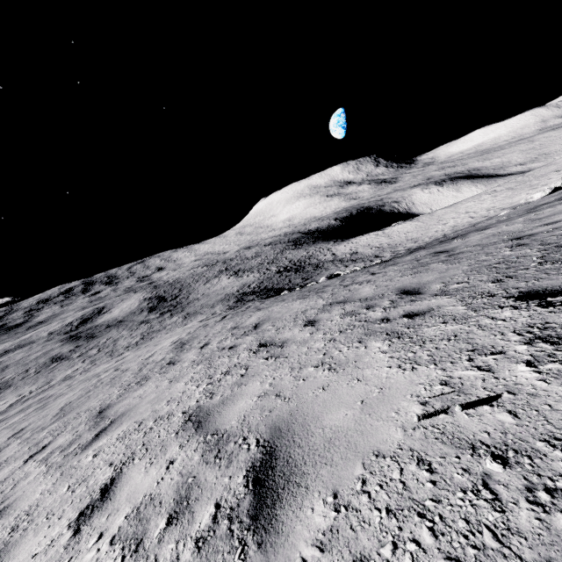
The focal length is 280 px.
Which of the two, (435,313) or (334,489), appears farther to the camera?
(435,313)

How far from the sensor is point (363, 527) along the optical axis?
135 centimetres

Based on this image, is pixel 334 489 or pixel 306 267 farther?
pixel 306 267

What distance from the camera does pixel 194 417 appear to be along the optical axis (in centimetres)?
360

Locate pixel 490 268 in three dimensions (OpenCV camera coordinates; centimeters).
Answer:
(332, -20, 445)

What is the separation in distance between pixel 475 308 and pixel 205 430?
333 centimetres

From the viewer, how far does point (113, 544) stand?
2.05m

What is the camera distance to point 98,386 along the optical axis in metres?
9.64

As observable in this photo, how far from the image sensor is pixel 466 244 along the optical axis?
7.90 metres

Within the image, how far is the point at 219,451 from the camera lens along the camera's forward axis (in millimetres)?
2584

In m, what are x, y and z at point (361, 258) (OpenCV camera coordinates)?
(12.21, -3.40, 42.72)

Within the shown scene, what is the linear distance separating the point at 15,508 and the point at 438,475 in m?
4.84

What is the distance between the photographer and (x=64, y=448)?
4859mm

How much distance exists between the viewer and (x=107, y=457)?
3617 millimetres

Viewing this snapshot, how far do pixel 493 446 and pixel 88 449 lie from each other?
5196 mm

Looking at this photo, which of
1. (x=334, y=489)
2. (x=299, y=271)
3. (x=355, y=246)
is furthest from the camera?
(x=355, y=246)

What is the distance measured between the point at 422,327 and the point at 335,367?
113 cm

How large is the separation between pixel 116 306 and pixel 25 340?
1982 cm

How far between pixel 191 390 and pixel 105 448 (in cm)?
135

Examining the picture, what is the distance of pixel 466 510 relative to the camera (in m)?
1.23

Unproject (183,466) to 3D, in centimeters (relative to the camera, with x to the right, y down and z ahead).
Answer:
(-91, 173, 262)

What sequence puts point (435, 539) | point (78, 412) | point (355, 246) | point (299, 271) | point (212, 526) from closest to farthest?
1. point (435, 539)
2. point (212, 526)
3. point (78, 412)
4. point (299, 271)
5. point (355, 246)

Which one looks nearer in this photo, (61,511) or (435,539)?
(435,539)
